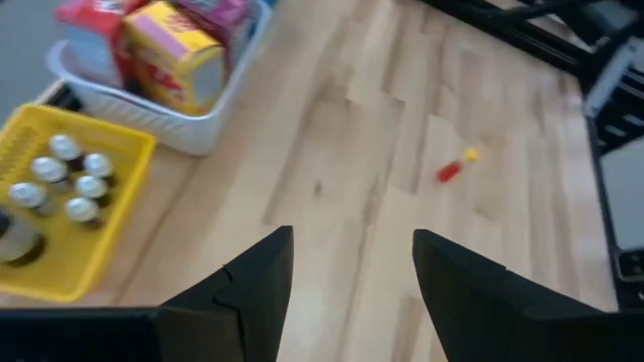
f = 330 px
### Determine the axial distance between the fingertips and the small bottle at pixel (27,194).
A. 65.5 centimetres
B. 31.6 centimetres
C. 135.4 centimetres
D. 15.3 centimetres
D. 15.3 centimetres

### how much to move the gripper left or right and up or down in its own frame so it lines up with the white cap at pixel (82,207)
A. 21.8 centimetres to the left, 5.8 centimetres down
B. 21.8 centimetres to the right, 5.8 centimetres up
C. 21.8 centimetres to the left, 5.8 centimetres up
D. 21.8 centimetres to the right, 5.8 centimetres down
A. 21.8 centimetres to the left, 5.8 centimetres down

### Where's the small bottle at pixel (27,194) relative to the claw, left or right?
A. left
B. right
A. left

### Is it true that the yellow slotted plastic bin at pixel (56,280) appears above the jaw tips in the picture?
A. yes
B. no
B. no

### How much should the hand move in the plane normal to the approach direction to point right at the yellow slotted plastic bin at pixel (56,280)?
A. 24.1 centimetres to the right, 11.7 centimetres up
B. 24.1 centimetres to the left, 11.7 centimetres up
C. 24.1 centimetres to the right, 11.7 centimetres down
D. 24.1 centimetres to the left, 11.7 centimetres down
D. 24.1 centimetres to the left, 11.7 centimetres down

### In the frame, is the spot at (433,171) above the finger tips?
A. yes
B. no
A. yes

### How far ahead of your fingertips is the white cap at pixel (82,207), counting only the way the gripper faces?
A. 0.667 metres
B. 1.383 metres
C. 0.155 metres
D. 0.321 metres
C. 0.155 metres

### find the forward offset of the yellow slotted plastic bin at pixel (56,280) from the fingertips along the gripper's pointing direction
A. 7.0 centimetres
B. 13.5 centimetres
B. 13.5 centimetres

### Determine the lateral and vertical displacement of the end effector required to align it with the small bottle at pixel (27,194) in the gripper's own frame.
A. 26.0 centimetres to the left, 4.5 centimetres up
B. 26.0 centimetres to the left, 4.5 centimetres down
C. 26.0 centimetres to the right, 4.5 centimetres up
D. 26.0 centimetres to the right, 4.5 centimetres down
B. 26.0 centimetres to the left, 4.5 centimetres down

